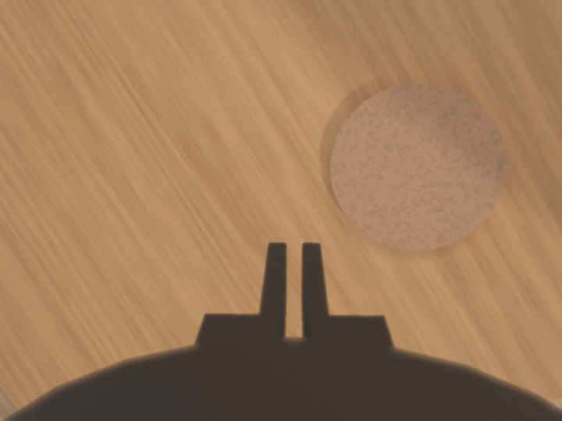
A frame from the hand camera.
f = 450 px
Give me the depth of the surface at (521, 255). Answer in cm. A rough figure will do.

~25cm

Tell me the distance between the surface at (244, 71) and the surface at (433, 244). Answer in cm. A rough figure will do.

~15cm

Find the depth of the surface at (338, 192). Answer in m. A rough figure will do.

~0.27m

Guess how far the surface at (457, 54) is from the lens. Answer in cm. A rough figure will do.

~23cm

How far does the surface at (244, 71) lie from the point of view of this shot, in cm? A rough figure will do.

~27cm

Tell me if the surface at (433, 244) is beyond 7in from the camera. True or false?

true

